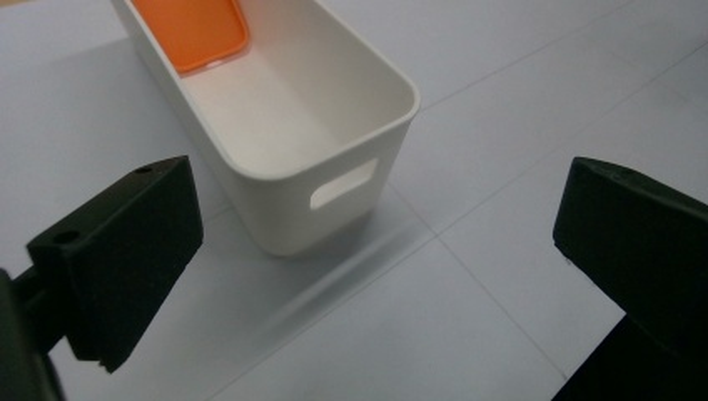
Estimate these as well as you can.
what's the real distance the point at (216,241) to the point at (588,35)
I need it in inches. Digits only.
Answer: 16.9
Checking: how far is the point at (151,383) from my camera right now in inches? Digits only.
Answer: 7.1
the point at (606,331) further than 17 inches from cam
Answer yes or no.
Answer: no
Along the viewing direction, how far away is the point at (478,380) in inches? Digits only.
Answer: 7.8
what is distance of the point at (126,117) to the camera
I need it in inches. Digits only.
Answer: 10.6
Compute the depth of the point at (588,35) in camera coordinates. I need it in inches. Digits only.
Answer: 15.3
